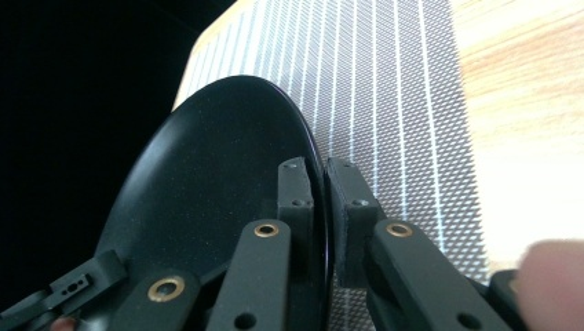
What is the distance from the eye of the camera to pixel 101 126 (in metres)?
0.984

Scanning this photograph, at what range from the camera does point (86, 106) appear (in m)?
0.946

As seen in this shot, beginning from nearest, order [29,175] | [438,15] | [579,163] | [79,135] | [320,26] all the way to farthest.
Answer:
[579,163], [438,15], [320,26], [29,175], [79,135]

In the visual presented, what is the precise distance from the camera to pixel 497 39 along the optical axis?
114 millimetres

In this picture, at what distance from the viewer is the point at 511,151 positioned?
98mm

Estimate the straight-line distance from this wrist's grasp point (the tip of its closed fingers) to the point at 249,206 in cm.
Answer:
6.9

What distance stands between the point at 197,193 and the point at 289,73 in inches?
4.19

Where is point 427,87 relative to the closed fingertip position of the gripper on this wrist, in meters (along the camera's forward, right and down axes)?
(0.016, 0.050, -0.040)

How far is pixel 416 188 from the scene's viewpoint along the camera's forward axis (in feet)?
0.382

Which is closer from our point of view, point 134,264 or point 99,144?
point 134,264

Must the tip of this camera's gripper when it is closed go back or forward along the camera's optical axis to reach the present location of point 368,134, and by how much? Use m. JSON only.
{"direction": "forward", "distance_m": 0.030}

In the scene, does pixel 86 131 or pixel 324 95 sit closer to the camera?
pixel 324 95

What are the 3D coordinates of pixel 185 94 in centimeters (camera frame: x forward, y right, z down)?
(36.8, -13.1, -8.7)

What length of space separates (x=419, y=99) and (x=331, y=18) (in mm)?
101

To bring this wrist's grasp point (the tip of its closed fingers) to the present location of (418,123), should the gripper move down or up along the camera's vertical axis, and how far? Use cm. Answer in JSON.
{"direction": "up", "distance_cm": 2.4}

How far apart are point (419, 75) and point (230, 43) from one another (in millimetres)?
236

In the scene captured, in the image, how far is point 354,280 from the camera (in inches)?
3.15

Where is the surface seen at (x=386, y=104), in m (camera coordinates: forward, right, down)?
(0.141, 0.045, -0.029)

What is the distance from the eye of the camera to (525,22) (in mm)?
108

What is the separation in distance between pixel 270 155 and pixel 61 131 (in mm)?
1016

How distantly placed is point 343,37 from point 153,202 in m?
0.181

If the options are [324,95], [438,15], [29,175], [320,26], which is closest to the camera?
[438,15]

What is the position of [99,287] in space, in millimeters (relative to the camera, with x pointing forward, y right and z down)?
(195, -126, 80)

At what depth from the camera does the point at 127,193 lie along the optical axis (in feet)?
0.793

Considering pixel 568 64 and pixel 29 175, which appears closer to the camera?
pixel 568 64

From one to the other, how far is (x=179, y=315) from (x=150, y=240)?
0.631ft

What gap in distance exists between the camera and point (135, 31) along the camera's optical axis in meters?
1.025
